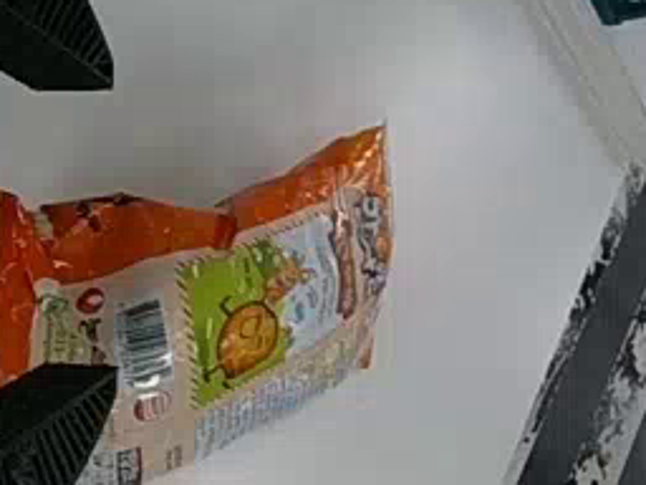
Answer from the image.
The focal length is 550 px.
How much is the width of the barcode near (142,349)? Roughly 2.0 centimetres
Please tell me the depth of the orange-red snack bag near (220,296) as seen from the camera. Roughly 23.5 centimetres
What's the depth of the barcode near (142,349) in this frame? Roughly 22.1 centimetres
